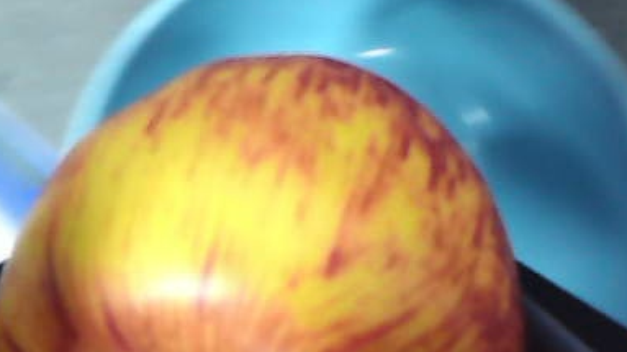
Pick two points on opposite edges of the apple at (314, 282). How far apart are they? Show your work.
True span: about 6.3 cm
Edge pixels: (0, 282), (516, 282)
Span in pixels = 516 - 0 = 516 px
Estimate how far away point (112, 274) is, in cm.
7.8
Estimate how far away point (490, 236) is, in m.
0.088
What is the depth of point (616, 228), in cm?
14.1
